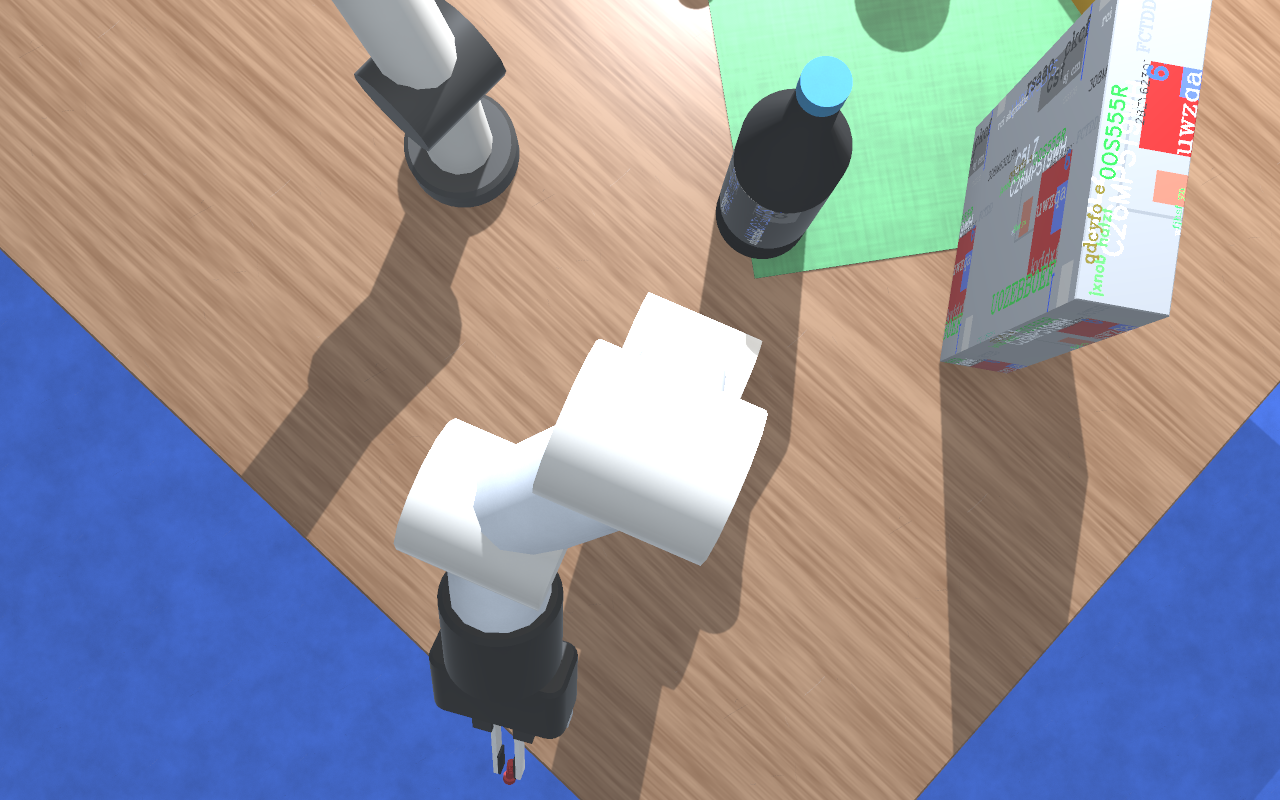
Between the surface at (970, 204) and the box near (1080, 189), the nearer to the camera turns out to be the box near (1080, 189).
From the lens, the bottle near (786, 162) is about 75.3 centimeters away.
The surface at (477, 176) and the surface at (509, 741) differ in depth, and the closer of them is the surface at (477, 176).
